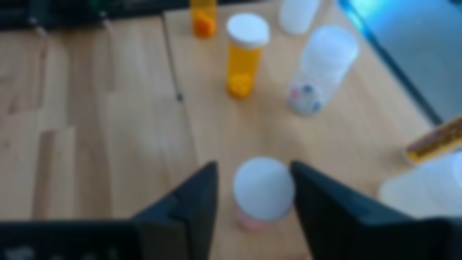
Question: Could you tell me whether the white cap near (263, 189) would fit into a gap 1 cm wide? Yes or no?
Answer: no

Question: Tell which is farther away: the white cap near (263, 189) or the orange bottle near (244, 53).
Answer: orange bottle

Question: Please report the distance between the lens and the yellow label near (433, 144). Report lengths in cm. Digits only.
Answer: 15.8

